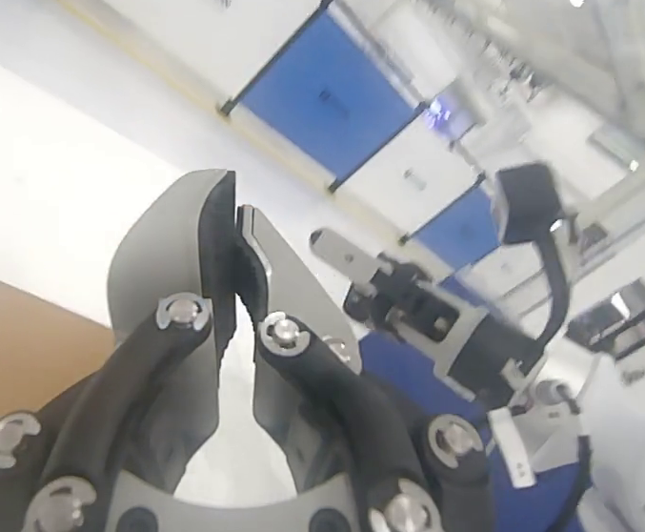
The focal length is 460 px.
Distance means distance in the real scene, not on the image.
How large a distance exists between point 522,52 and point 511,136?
1.03m

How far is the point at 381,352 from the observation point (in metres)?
0.69

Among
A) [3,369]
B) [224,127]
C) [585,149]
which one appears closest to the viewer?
[3,369]

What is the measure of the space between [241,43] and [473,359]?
10.241ft

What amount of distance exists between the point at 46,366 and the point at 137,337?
0.14m

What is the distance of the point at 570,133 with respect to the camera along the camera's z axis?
6.03 m

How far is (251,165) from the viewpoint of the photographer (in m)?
3.14

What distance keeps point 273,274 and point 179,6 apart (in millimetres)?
3110

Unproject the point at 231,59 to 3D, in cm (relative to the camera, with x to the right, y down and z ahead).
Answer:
(-61.9, -143.5, 300.6)

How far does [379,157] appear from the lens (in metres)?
4.20

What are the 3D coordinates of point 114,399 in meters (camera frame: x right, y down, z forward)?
(-0.035, 0.023, 0.076)

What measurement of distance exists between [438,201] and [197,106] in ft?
8.90

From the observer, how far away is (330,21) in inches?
119.24

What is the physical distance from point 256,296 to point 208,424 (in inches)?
1.27

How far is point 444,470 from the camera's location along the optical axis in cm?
7.8

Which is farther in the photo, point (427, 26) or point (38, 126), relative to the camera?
point (427, 26)

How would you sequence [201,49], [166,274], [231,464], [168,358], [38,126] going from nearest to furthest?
1. [168,358]
2. [166,274]
3. [231,464]
4. [38,126]
5. [201,49]

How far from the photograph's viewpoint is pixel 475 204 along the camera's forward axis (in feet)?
16.09

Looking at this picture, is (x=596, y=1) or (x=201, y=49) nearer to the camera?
(x=201, y=49)

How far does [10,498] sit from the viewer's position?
6.4cm

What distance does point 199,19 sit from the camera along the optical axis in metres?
2.72

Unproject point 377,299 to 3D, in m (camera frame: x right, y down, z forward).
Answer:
(0.035, 0.022, 0.315)
